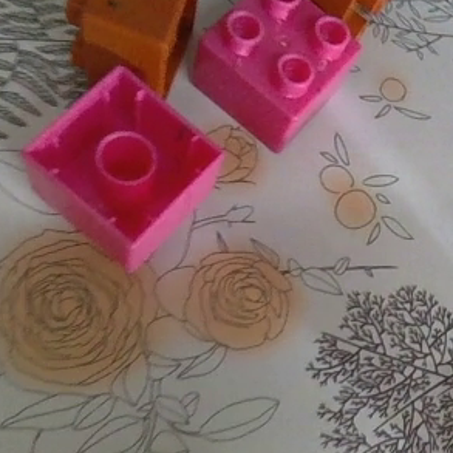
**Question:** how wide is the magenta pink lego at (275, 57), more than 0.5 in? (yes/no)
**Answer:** Yes

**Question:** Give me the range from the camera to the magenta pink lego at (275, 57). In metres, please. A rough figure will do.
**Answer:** 0.15

